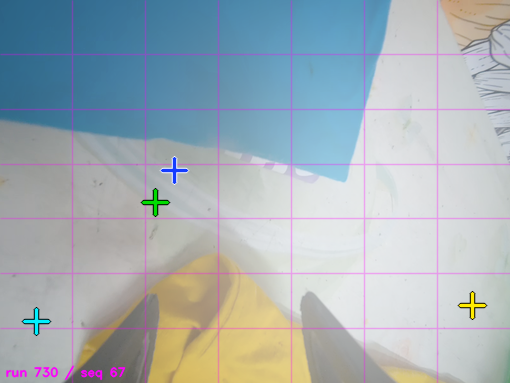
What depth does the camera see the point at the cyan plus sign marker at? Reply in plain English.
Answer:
The point at the cyan plus sign marker sits about 0.09 metres away.
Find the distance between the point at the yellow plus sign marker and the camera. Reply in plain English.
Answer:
Estimated at 0.35 metres.
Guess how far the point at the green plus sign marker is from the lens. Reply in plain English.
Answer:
Around 0.11 metres.
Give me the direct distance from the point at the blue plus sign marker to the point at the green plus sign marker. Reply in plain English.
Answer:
0.02 metres or so.
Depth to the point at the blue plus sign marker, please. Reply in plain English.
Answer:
Estimated at 0.12 metres.
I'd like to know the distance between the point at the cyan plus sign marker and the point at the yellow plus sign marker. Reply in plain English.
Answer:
It's about 0.50 metres.
